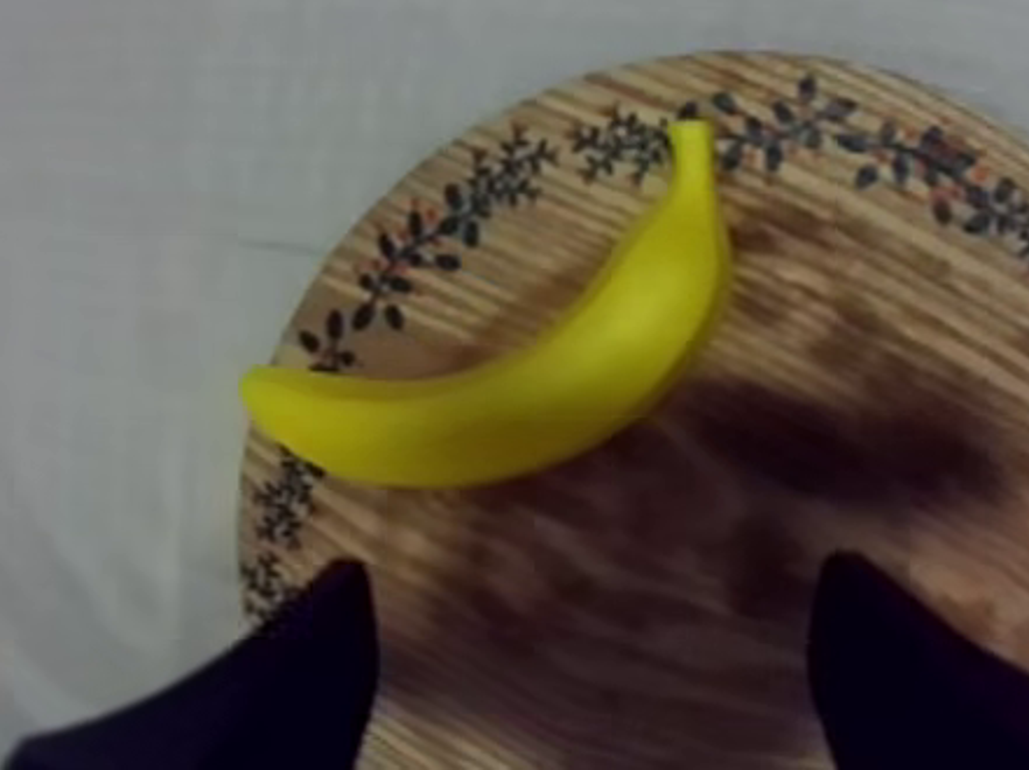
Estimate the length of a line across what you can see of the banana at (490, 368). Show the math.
Physical span ~ 14.3 cm
Opposite edges: (324, 466), (725, 232)
Apparent span = sqrt((725 - 324)**2 + (466 - 232)**2) = 464 px
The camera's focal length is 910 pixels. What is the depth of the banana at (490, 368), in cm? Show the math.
Depth = focal length * physical span / apparent span = 910 * 14.3 / 464 = 28.0 cm
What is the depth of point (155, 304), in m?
0.333
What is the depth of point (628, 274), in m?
0.265
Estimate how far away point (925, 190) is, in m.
0.255
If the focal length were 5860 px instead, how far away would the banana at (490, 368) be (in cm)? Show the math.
Depth = focal length * physical span / apparent span = 5860 * 14.3 / 464 = 180.6 cm
